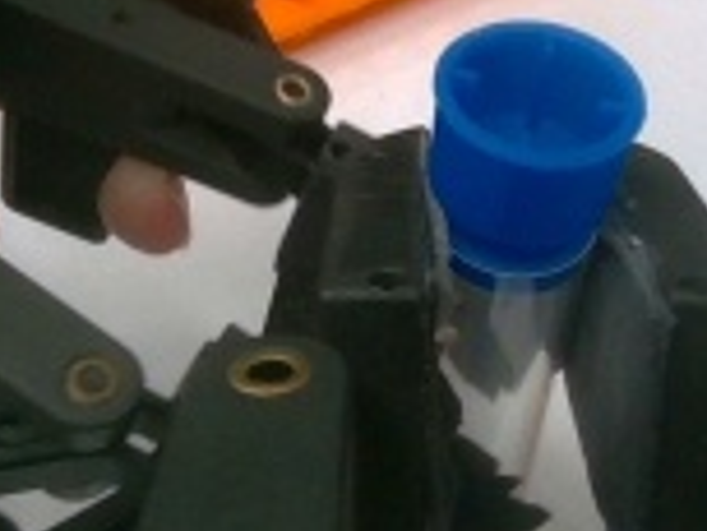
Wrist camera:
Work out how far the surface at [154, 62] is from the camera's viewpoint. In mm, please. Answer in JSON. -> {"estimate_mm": 121}
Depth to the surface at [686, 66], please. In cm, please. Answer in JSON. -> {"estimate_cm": 35.3}
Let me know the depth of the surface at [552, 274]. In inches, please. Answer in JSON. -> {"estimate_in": 3.4}
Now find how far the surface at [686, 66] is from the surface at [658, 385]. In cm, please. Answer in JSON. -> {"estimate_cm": 30.6}
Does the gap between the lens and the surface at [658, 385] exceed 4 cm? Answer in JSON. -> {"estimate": true}
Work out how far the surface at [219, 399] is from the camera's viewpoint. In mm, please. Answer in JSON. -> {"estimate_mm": 66}
